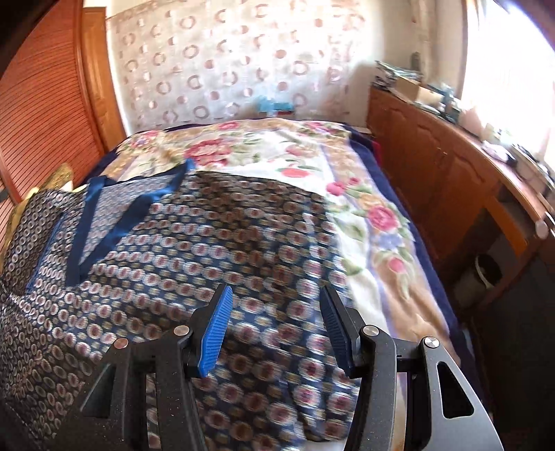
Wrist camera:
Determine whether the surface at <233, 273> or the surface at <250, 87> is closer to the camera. the surface at <233, 273>
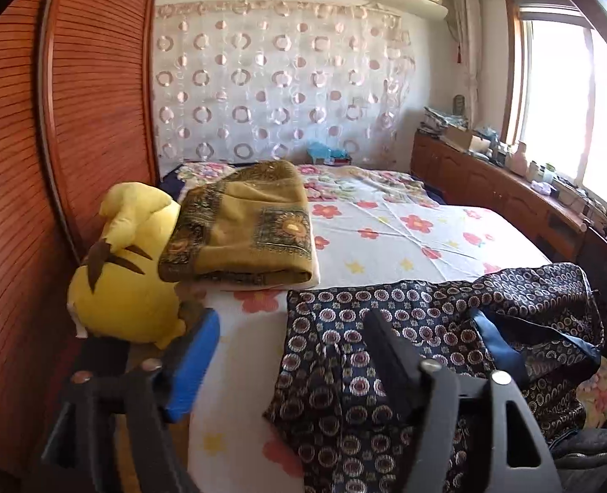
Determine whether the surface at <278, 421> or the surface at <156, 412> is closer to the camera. the surface at <156, 412>
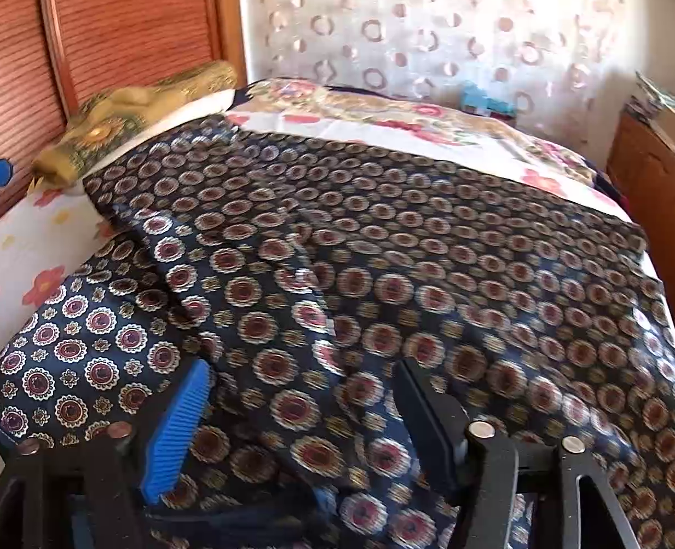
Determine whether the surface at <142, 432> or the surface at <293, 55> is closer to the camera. the surface at <142, 432>
